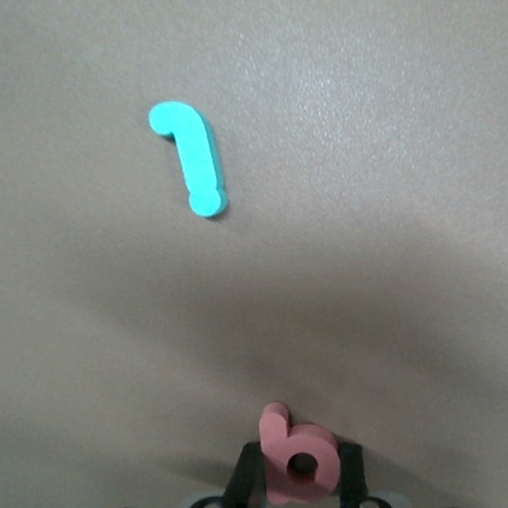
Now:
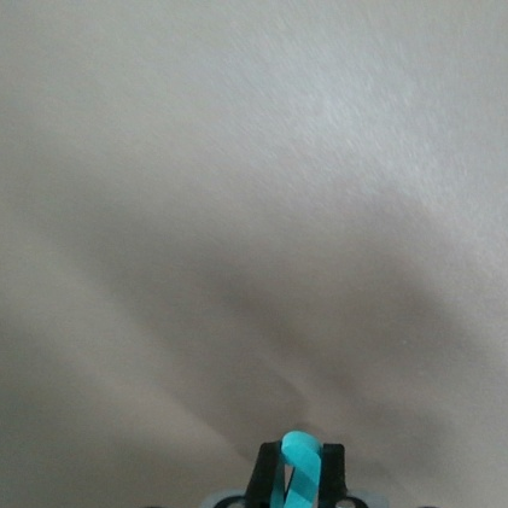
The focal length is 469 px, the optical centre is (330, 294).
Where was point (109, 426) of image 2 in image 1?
out of view
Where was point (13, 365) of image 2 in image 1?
out of view
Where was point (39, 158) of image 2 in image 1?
out of view
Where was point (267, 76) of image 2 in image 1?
out of view
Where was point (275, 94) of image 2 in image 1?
out of view
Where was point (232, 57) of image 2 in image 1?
out of view
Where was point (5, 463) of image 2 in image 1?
out of view
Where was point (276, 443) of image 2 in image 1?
on the gripper
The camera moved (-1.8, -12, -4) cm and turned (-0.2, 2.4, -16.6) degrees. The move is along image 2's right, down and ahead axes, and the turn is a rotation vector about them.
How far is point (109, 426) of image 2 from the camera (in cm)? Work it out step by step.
Match in image 1: out of view, so can't triangulate
Estimated depth ≈ 17.5 cm
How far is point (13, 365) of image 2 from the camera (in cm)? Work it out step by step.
Match in image 1: out of view, so can't triangulate
Estimated depth ≈ 17.1 cm
